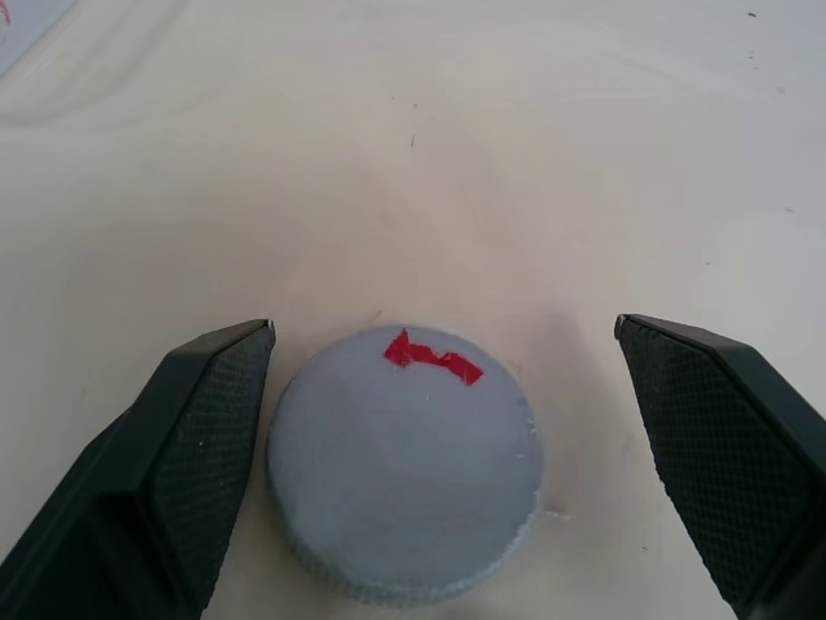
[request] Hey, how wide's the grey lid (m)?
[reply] 0.046
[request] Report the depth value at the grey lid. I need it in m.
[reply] 0.082
